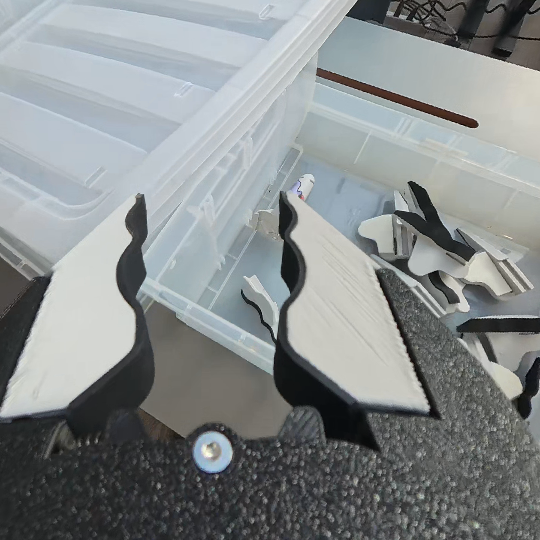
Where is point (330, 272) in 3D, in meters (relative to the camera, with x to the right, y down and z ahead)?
(0.015, 0.000, 0.097)

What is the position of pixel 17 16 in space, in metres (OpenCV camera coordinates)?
(-0.364, -0.366, 0.407)

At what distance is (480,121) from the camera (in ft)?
1.906

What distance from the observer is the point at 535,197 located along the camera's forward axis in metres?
0.484

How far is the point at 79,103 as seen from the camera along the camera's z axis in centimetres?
32.1

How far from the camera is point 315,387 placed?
0.238ft

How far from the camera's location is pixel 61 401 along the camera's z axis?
0.196 feet

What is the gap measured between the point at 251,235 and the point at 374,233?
15.6 centimetres

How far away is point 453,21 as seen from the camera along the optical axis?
1.735 metres

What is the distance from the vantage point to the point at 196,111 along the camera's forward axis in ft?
0.914

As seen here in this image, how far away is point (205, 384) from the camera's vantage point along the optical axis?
40.1cm

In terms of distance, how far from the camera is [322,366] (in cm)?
7.4

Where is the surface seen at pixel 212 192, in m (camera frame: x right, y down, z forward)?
(-0.054, -0.071, 0.302)
